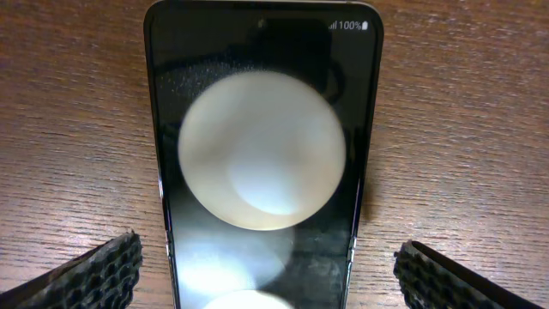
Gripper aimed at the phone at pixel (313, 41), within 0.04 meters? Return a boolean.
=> False
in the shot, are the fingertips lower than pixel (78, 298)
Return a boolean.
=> False
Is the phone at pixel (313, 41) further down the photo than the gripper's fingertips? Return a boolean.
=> False
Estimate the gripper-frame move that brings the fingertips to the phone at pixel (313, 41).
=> Right: 0.013 meters, up: 0.066 meters, forward: 0.022 meters
